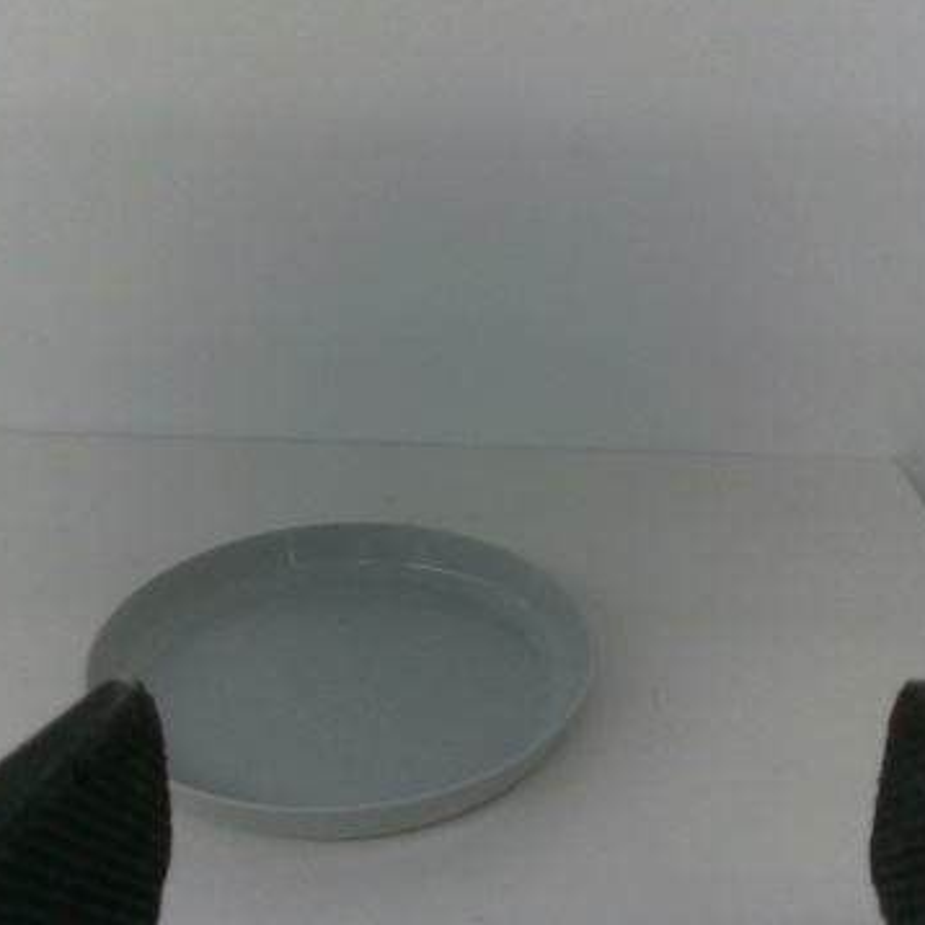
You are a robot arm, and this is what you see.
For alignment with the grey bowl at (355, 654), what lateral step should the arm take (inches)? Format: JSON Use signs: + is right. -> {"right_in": -1.9}
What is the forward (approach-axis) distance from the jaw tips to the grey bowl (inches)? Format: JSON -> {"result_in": 12.1}
